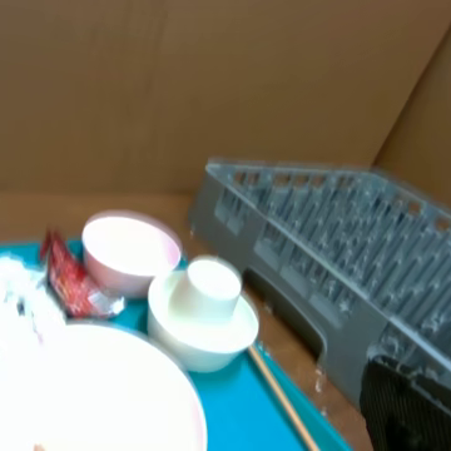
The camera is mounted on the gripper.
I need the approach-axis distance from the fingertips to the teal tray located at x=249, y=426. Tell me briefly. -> 18.3 cm forward.
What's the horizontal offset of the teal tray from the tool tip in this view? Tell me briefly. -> Should be 7.4 cm to the right.
